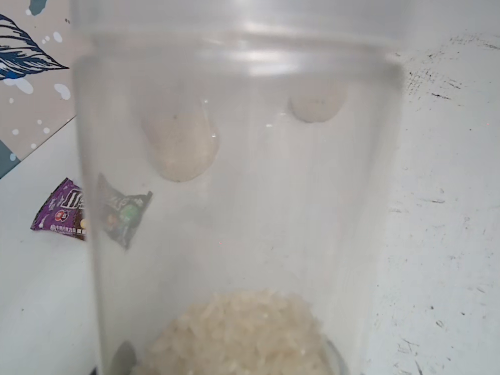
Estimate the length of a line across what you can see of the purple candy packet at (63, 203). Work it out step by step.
True size ≈ 6.2 cm
Endpoints: (58, 232), (68, 178)
Apparent size = √((68 - 58)² + (232 - 178)²) = 55 px
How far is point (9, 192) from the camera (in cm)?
42.9
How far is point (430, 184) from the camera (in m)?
0.276
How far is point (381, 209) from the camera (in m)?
0.268
